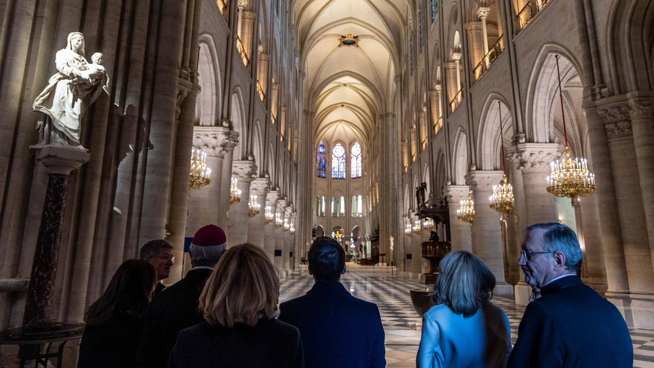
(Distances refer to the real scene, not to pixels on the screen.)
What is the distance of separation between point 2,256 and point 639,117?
8.96m

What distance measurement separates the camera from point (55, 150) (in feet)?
12.5

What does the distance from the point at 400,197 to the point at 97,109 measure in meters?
26.2

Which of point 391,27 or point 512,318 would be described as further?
point 391,27

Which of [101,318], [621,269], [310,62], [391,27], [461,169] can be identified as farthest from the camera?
[310,62]

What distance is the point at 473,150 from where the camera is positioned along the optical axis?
45.1 ft

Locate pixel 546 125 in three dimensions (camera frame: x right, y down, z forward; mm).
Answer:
(5553, -1471, 10258)

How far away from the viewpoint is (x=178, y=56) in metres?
6.34

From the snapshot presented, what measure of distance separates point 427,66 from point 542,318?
20545mm

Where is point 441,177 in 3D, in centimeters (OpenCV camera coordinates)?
(549, -29, 1948)

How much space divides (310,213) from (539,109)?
2893 centimetres

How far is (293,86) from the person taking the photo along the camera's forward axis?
2712 centimetres

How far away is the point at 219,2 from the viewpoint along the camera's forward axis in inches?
432

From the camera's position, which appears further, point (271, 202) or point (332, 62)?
point (332, 62)

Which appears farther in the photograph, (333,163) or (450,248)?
(333,163)

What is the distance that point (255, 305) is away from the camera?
1278 millimetres

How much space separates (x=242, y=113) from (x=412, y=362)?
32.7ft

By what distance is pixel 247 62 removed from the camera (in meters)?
13.9

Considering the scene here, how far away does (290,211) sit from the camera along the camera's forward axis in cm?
2512

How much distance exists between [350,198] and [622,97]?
50.3m

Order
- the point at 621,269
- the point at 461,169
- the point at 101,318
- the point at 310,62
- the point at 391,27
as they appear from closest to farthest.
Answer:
1. the point at 101,318
2. the point at 621,269
3. the point at 461,169
4. the point at 391,27
5. the point at 310,62

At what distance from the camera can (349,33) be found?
32594mm

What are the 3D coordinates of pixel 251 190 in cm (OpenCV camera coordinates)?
(-292, 25, 1577)
